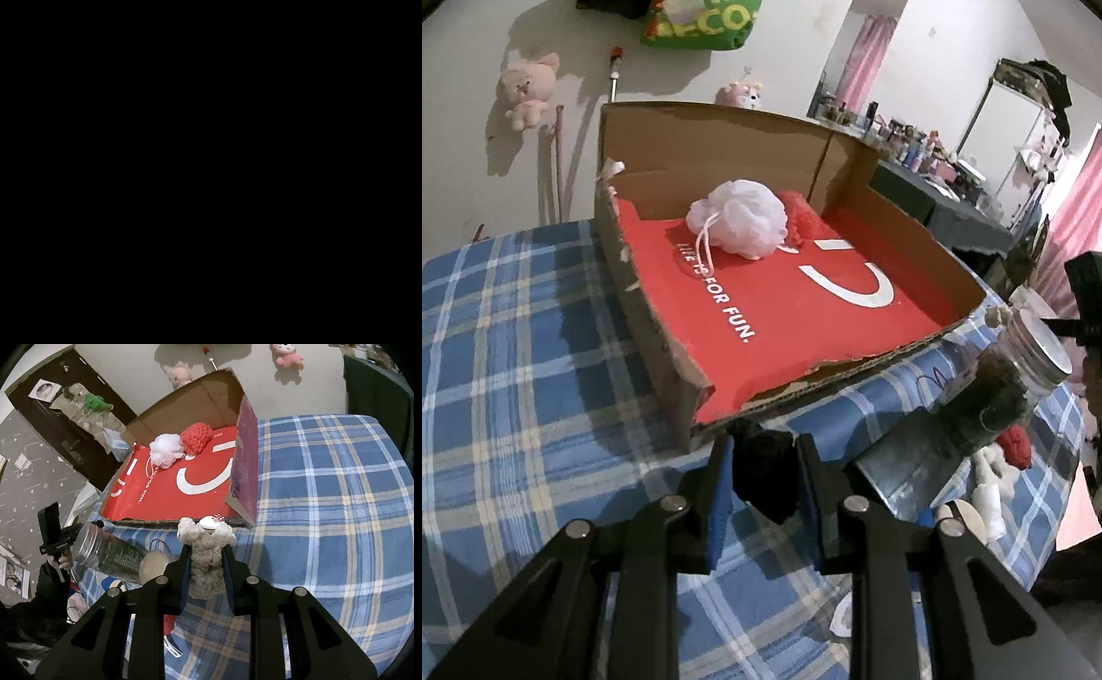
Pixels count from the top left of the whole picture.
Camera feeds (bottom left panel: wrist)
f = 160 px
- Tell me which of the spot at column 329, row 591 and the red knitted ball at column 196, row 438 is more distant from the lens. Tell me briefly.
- The red knitted ball at column 196, row 438, I'd say.
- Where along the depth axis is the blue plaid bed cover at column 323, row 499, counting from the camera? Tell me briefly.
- Its depth is about 0.155 metres.
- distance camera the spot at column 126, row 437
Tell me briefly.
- I'd say 0.410 metres.
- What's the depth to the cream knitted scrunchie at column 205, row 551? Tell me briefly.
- It's roughly 0.109 metres from the lens.
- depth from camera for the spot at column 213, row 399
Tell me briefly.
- Its depth is about 0.283 metres.
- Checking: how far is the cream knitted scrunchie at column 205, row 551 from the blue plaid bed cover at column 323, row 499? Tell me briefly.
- Somewhere around 0.155 metres.
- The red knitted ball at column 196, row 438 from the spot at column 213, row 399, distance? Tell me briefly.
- Somewhere around 0.098 metres.
